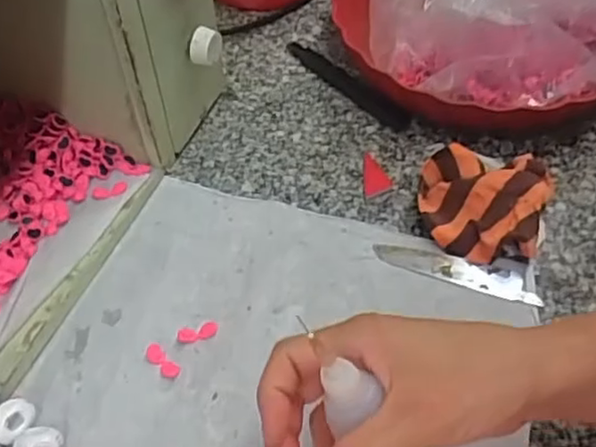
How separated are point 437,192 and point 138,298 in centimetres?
21.0

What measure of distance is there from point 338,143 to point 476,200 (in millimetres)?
120

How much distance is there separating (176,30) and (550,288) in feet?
0.981

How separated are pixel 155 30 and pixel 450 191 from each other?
226mm

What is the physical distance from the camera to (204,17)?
45.2 centimetres

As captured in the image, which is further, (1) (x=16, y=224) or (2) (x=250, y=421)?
(1) (x=16, y=224)

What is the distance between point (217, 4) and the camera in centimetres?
61.4

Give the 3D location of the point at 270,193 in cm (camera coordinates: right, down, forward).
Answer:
(-2.0, -2.2, 46.8)

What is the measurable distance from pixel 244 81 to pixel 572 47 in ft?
0.832

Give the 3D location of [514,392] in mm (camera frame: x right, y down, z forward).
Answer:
(88, 68, 267)

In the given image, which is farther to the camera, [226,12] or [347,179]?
[226,12]

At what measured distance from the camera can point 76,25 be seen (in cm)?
43.0

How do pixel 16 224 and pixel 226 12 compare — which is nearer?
pixel 16 224

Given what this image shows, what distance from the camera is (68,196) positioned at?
17.12 inches

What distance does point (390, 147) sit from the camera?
495 millimetres

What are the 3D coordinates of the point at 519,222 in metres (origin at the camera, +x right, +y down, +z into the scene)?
(0.139, -0.001, 0.413)

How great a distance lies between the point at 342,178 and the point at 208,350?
0.539ft

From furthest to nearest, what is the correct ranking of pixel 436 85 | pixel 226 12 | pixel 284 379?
pixel 226 12 → pixel 436 85 → pixel 284 379

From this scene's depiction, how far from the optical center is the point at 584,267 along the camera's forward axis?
0.425m

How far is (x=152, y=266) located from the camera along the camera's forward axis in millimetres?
427

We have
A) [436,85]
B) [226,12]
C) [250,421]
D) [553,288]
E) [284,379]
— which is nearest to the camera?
[284,379]

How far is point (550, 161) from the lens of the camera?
48.2 centimetres

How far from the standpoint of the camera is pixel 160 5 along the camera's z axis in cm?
42.8
